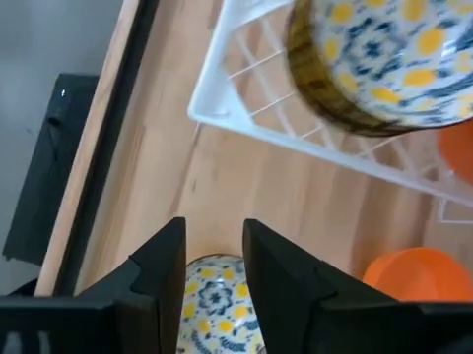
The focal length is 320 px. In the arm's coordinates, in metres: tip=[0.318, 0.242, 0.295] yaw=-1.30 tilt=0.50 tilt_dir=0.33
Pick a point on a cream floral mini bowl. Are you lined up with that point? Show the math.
Cream floral mini bowl: pixel (411, 52)
Going straight down, the gripper lands at: (208, 231)
Gap right in the image ≈ 0.117 m
Gap up in the image ≈ 0.103 m
Image right, in the arm's axes = (cos(yaw), sin(yaw)) = (cos(-1.30), sin(-1.30)) = (0.267, -0.964)
Image up, in the arm's axes = (-sin(yaw), cos(yaw)) = (0.964, 0.267)
Move = gap right · image right + gap up · image up = 0.117 · (0.267, -0.964) + 0.103 · (0.964, 0.267) = (0.131, -0.085) m
Target = tip + move = (0.318, 0.242) + (0.131, -0.085) = (0.449, 0.157) m
Distance to move = √(0.131² + (-0.085)²) = 0.156 m
Lined up (within 0.02 m)? 0.156 ≥ 0.02, so no
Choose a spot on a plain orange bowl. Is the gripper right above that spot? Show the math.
Plain orange bowl: pixel (416, 274)
Going straight down, the gripper lands at: (208, 231)
Gap right in the image ≈ 0.258 m
Gap up in the image ≈ -0.056 m
Image right, in the arm's axes = (cos(yaw), sin(yaw)) = (cos(-1.30), sin(-1.30)) = (0.267, -0.964)
Image up, in the arm's axes = (-sin(yaw), cos(yaw)) = (0.964, 0.267)
Move = gap right · image right + gap up · image up = 0.258 · (0.267, -0.964) + (-0.056) · (0.964, 0.267) = (0.015, -0.264) m
Target = tip + move = (0.318, 0.242) + (0.015, -0.264) = (0.333, -0.022) m
Distance to move = √(0.015² + (-0.264)²) = 0.264 m
Lined up (within 0.02 m)? 0.264 ≥ 0.02, so no
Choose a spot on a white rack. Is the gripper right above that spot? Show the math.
White rack: pixel (236, 70)
Going straight down, the gripper lands at: (208, 231)
Gap right in the image ≈ 0.037 m
Gap up in the image ≈ 0.204 m
Image right, in the arm's axes = (cos(yaw), sin(yaw)) = (cos(-1.30), sin(-1.30)) = (0.267, -0.964)
Image up, in the arm's axes = (-sin(yaw), cos(yaw)) = (0.964, 0.267)
Move = gap right · image right + gap up · image up = 0.037 · (0.267, -0.964) + 0.204 · (0.964, 0.267) = (0.207, 0.019) m
Target = tip + move = (0.318, 0.242) + (0.207, 0.019) = (0.525, 0.261) m
Distance to move = √(0.207² + 0.019²) = 0.208 m
Lined up (within 0.02 m)? 0.208 ≥ 0.02, so no
